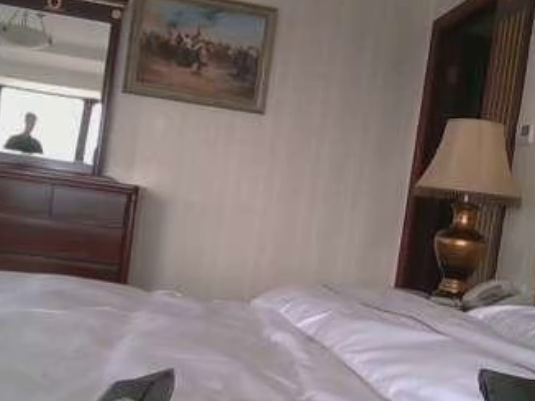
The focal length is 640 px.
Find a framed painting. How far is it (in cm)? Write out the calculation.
Position in the image: (201, 50)
Edges: (129, 37), (270, 60)
Size in the image = sqrt((270 - 129)^2 + (60 - 37)^2) = 143 px
True size ≈ 79.4 cm
Depth = focal length * true size / size in the image = 640 * 79.4 / 143 = 355.4 cm
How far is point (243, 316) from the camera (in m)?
1.576
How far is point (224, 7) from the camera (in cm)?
363.3
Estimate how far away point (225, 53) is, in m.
3.653
